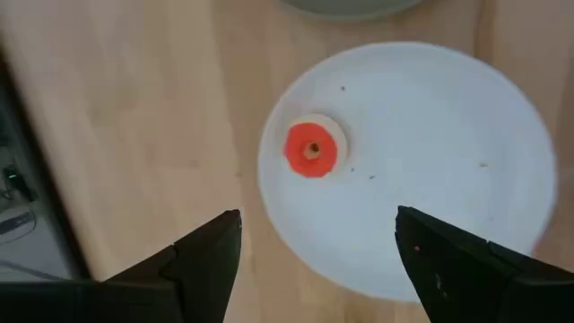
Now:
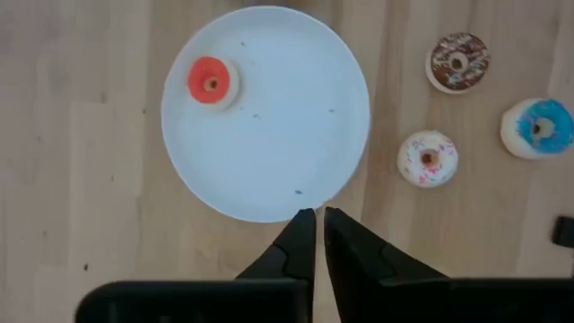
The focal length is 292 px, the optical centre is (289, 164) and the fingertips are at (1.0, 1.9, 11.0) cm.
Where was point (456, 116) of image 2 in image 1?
out of view
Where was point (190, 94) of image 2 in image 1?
[289, 166]
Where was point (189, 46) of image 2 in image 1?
[278, 106]
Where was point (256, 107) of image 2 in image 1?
[370, 166]
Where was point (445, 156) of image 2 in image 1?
out of view
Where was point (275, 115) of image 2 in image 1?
[397, 175]
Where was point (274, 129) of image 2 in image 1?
[398, 192]
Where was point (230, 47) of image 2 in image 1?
[327, 97]
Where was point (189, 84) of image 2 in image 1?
[287, 155]
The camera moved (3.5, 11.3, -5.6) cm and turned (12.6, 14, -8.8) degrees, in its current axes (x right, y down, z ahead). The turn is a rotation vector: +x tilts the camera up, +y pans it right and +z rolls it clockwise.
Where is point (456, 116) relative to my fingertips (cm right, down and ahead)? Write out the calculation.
Same point in image 1: out of view, so can't triangulate
Depth ≈ 26.2 cm
Right of the camera ≈ 15.2 cm
Down from the camera ≈ -4.4 cm
Offset = (right, down, depth) - fingertips = (15.2, -4.4, 26.2) - (1.0, 1.9, 11.0) = (14.2, -6.3, 15.2) cm
If I closed now, would that point be between the fingertips? no
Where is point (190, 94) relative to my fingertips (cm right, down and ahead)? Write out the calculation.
Same point in image 1: (289, 166)
Lens distortion: small
Without the rotation = (289, 166) rotated by (-12.6, -14, 8.8) degrees = (210, 227)
Disparity in y = 227 - 94 = 133 px
Pixels from centre = 227 - 164 = 63 px
Depth = (focal length * move down - pixels from centre * move ahead) / disparity = (292 * 11.3 - 63 * (-5.6)) / 133 = (3299.6 - (-352.8)) / 133 = 3652.4 / 133 = 27.5 cm
Right of the camera = (x - centre x) * depth / focal length = (190 - 289) * 27.5 / 292 = -9.3 cm
Down from the camera = (y - centre y) * depth / focal length = (94 - 164) * 27.5 / 292 = -6.6 cm
Offset = (right, down, depth) - fingertips = (-9.3, -6.6, 27.5) - (1.0, 1.9, 11.0) = (-10.3, -8.5, 16.5) cm
If I closed now, would that point be between the fingertips? no
